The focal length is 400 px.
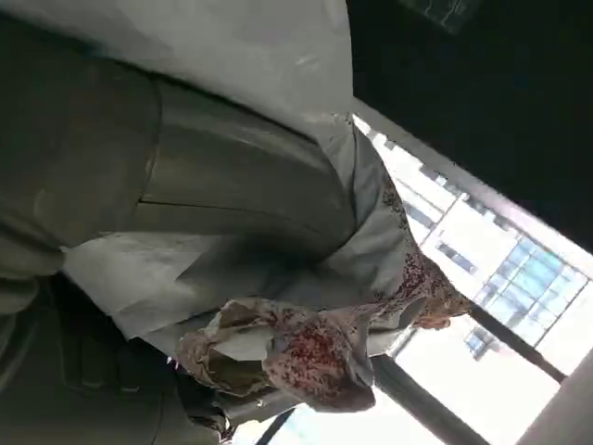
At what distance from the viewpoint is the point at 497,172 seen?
0.190 metres

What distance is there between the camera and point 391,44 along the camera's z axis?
210mm

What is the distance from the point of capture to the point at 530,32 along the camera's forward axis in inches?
7.32

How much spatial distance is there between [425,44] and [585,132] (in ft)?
0.286

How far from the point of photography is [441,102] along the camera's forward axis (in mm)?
201

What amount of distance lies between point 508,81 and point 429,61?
1.56 inches

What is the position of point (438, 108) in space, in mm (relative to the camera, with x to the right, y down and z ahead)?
(73, -58, 201)

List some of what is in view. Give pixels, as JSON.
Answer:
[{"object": "parcel", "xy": [309, 352]}]

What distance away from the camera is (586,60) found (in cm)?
17.7

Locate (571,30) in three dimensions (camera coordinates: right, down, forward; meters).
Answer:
(0.128, -0.090, 0.180)

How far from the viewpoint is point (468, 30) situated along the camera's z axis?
0.197 m

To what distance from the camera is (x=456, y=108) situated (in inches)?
7.80

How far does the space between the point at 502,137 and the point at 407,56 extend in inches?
2.55

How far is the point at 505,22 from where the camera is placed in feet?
0.624

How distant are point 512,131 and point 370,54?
0.084 metres
